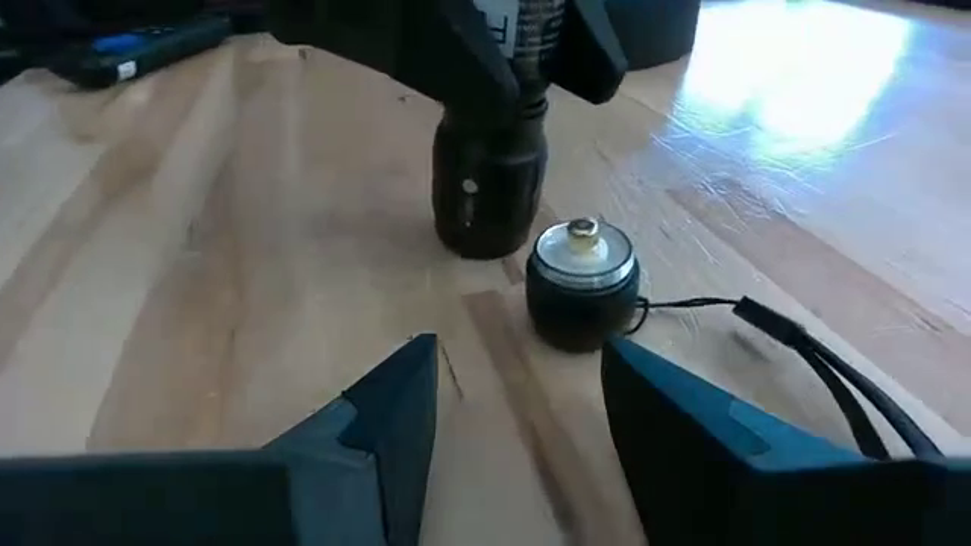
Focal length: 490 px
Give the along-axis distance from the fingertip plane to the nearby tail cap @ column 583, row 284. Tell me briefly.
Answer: Something like 0.5 inches.
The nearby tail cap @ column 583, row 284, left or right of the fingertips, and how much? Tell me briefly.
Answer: Estimate: 0.5 inches to the right.
